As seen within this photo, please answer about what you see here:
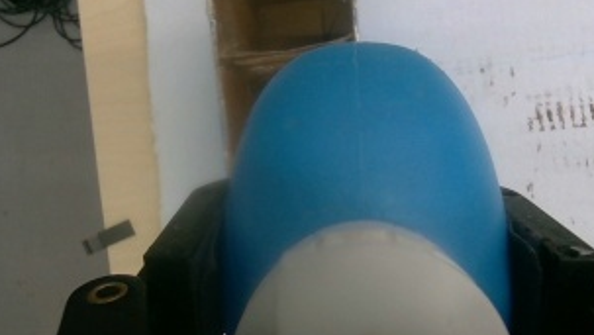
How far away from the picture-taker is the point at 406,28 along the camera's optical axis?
0.46m

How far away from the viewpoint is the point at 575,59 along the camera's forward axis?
0.45 meters

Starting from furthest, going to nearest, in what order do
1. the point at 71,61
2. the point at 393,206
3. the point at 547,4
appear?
the point at 71,61 > the point at 547,4 > the point at 393,206

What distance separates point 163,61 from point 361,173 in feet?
1.54

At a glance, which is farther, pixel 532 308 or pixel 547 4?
pixel 547 4

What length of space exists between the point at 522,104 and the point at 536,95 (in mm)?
18

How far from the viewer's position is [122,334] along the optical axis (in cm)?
6.2

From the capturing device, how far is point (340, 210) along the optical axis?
0.07 metres

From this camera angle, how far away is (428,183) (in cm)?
7.6

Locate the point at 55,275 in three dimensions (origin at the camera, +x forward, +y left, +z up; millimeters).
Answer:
(1224, 690, -309)

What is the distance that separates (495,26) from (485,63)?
4.1 centimetres

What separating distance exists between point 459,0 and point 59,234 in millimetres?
1196

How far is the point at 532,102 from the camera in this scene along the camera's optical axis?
0.45 meters

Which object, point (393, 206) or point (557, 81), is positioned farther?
point (557, 81)

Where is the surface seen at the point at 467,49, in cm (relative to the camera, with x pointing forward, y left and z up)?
(45.8, -18.5, 12.7)

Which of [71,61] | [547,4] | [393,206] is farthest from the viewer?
[71,61]

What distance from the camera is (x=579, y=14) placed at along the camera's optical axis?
0.44 meters

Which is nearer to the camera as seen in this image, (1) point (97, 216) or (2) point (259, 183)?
(2) point (259, 183)

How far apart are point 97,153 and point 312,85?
50.4 cm

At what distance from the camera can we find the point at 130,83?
514mm

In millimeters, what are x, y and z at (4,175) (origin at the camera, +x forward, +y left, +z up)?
(1230, 831, -23)

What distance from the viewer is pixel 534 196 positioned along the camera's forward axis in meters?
0.46

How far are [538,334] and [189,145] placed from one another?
1.502 ft
